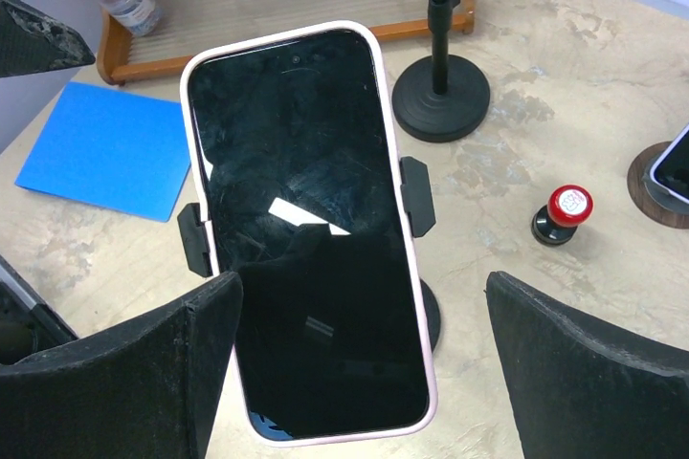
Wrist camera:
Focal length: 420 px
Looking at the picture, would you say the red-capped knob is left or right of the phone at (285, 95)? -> Right
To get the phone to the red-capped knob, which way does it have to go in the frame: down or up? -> Down
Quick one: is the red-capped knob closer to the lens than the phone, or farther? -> Farther
